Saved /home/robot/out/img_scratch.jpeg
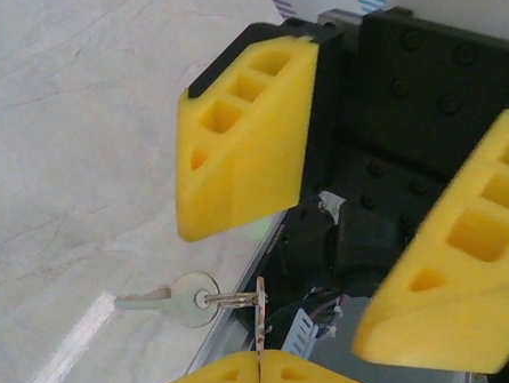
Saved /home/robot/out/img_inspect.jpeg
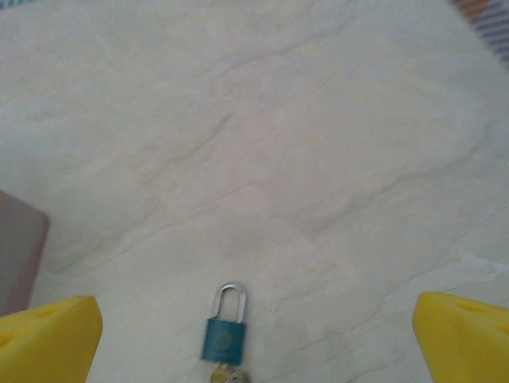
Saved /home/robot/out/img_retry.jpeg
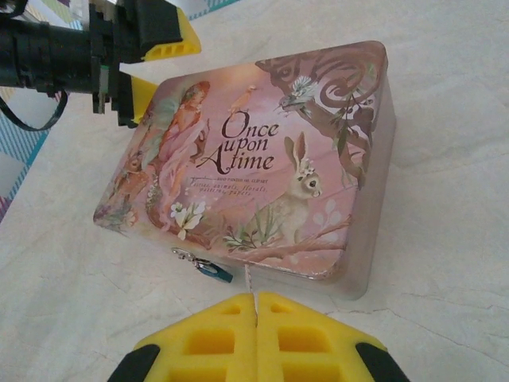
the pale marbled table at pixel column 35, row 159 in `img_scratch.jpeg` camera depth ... 31.5 centimetres
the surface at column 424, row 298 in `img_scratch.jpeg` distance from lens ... 7.9 centimetres
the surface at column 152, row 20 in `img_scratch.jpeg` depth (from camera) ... 42.4 centimetres
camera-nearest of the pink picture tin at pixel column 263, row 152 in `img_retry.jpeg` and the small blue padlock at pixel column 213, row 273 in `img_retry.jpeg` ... the pink picture tin
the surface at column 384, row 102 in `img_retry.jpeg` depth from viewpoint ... 22.3 centimetres
